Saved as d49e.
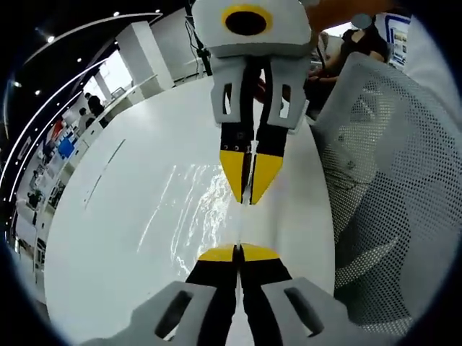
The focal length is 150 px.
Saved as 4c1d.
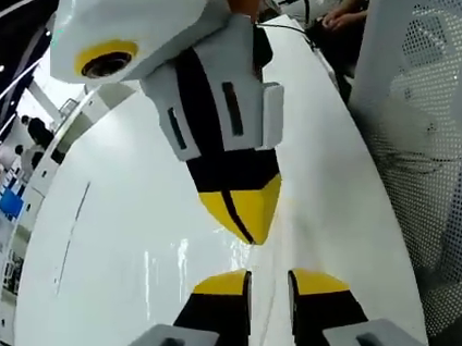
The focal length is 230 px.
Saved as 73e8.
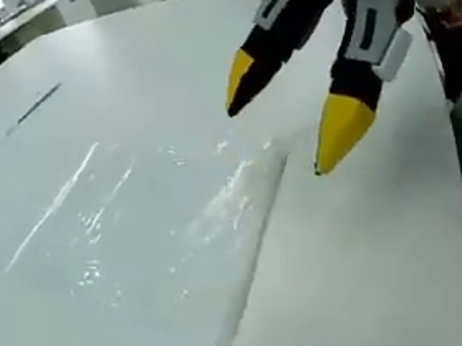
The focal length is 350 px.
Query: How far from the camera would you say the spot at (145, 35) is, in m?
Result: Roughly 0.640 m from the viewpoint.
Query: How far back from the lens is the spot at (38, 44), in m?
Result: Approximately 0.989 m.
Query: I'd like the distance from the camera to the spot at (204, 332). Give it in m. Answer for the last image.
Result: I'd say 0.181 m.
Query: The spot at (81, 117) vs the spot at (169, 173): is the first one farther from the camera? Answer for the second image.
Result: Yes
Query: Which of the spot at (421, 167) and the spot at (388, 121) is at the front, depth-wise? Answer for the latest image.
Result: Pretty sure it's the spot at (421, 167).
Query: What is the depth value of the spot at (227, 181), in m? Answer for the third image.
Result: Maybe 0.270 m.
